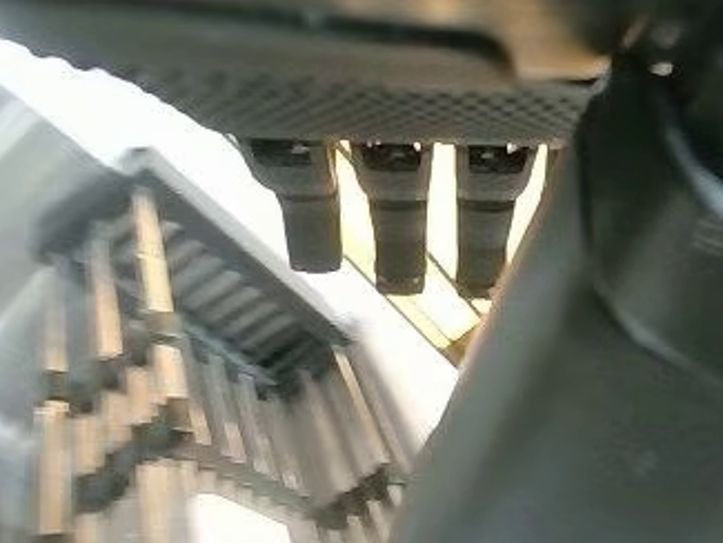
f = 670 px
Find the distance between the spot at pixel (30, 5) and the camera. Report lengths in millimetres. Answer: about 63 millimeters
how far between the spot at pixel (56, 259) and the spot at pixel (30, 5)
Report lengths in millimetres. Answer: about 405 millimeters
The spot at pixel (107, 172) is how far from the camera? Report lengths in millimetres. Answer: about 449 millimeters
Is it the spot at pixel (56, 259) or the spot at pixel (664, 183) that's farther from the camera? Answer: the spot at pixel (56, 259)
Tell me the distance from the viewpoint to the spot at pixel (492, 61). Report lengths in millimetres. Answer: about 62 millimeters
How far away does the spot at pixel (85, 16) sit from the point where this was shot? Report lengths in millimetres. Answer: about 64 millimeters
